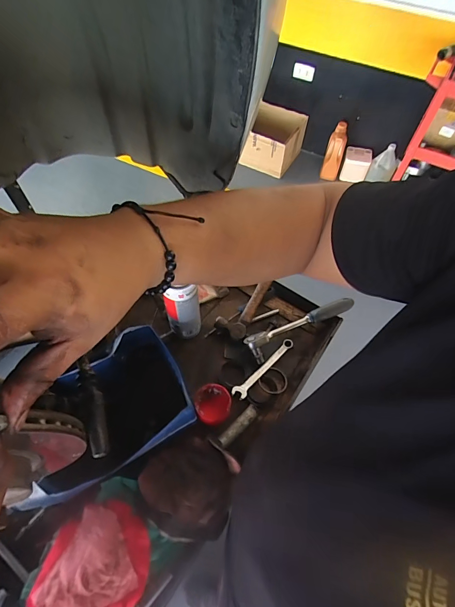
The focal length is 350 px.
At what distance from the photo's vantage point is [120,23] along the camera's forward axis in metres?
0.355

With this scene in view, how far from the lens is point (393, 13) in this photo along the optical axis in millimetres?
1394

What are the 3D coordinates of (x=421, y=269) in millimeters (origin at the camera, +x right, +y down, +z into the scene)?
(156, -27, 279)

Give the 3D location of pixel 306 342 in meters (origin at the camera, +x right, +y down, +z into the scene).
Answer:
(0.170, 0.084, 0.740)

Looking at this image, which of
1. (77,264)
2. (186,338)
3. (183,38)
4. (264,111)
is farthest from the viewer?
(264,111)

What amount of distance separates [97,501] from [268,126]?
2.276 meters

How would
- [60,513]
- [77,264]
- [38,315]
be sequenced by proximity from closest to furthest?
[38,315]
[77,264]
[60,513]

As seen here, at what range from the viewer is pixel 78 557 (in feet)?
1.615

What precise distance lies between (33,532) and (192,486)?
264mm

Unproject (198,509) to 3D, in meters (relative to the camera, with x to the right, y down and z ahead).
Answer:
(-0.044, 0.315, 0.529)

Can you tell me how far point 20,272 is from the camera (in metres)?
0.153

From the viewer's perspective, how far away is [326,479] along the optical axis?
0.282 m

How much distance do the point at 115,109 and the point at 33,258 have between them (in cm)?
37.4

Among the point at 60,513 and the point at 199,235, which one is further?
the point at 60,513

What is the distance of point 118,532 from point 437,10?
2.018m

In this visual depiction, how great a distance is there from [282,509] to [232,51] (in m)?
0.399

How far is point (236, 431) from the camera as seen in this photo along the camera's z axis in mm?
621

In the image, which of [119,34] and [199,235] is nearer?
[199,235]

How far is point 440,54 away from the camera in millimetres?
1457

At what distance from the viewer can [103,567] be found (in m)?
0.477

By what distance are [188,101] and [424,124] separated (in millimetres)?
1692

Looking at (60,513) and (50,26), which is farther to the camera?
(60,513)

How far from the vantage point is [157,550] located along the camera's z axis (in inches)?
19.96
